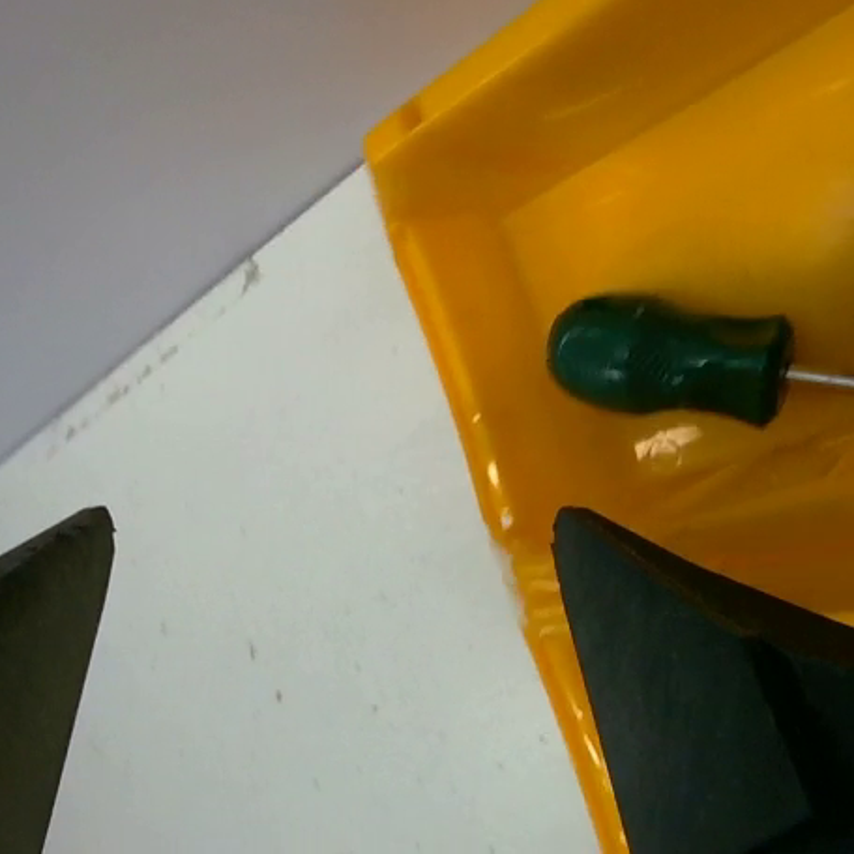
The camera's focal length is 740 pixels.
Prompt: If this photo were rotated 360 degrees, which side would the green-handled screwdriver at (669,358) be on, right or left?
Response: Right

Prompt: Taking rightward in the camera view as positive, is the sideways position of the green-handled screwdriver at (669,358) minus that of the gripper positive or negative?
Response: Positive

